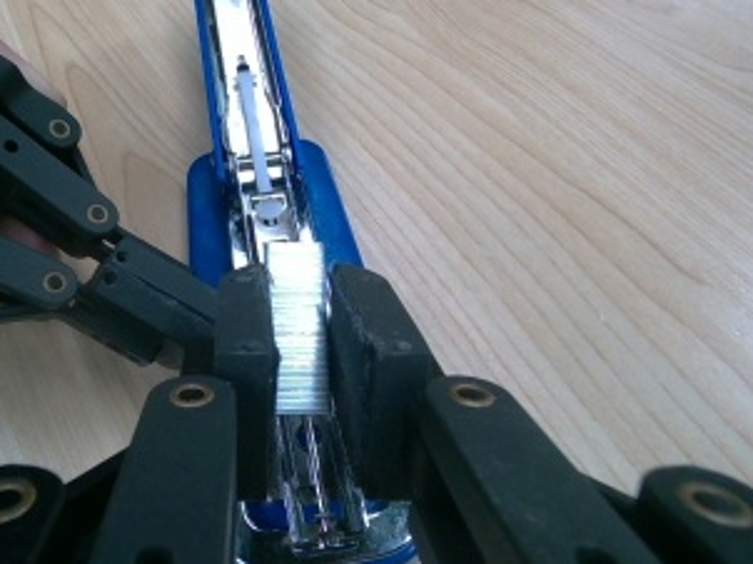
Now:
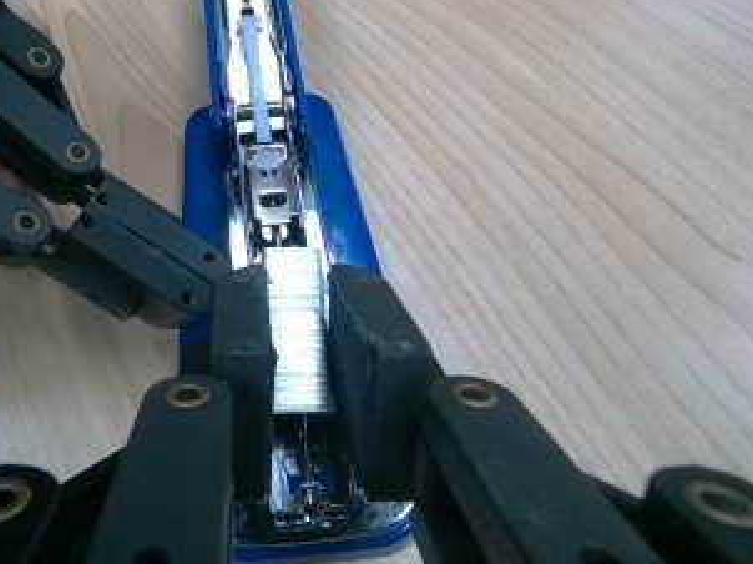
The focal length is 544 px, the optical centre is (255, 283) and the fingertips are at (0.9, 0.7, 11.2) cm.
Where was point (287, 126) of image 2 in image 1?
[286, 175]
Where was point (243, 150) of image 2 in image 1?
[246, 201]
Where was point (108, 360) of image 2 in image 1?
[125, 400]
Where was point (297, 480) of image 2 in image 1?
[311, 510]
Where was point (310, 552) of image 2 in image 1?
out of view
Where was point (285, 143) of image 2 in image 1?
[284, 192]
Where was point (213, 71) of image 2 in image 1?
[214, 125]
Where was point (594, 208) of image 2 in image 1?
[570, 238]
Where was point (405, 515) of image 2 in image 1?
[410, 534]
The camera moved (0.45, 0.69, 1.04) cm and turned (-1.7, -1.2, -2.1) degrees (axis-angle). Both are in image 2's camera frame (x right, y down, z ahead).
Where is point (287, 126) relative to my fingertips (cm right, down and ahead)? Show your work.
In image 1: (286, 175)
Lens distortion: small
Without the rotation = (286, 175) rotated by (1.7, 1.2, 2.1) degrees = (302, 159)
Disparity in y = 159 - 126 = 33 px
Pixels from centre = 159 - 283 = -124 px
Depth = (focal length * move down - pixels from centre * move ahead) / disparity = (544 * 0.69 - (-124) * 1.04) / 33 = (375.36 - (-128.96)) / 33 = 504.32 / 33 = 15.3 cm
Right of the camera = (x - centre x) * depth / focal length = (287 - 255) * 15.3 / 544 = 0.9 cm
Down from the camera = (y - centre y) * depth / focal length = (126 - 283) * 15.3 / 544 = -4.4 cm
Offset = (right, down, depth) - fingertips = (0.9, -4.4, 15.3) - (0.9, 0.7, 11.2) = (0.0, -5.1, 4.1) cm
Between the fingers? no
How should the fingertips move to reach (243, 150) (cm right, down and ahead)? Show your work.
In image 1: (246, 201)
Lens distortion: small
Without the rotation = (246, 201) rotated by (1.7, 1.2, 2.1) degrees = (261, 184)
Disparity in y = 184 - 150 = 34 px
Pixels from centre = 184 - 283 = -99 px
Depth = (focal length * move down - pixels from centre * move ahead) / disparity = (544 * 0.69 - (-99) * 1.04) / 34 = (375.36 - (-102.96)) / 34 = 478.32 / 34 = 14.1 cm
Right of the camera = (x - centre x) * depth / focal length = (243 - 255) * 14.1 / 544 = -0.3 cm
Down from the camera = (y - centre y) * depth / focal length = (150 - 283) * 14.1 / 544 = -3.4 cm
Offset = (right, down, depth) - fingertips = (-0.3, -3.4, 14.1) - (0.9, 0.7, 11.2) = (-1.2, -4.1, 2.9) cm
Between the fingers? no
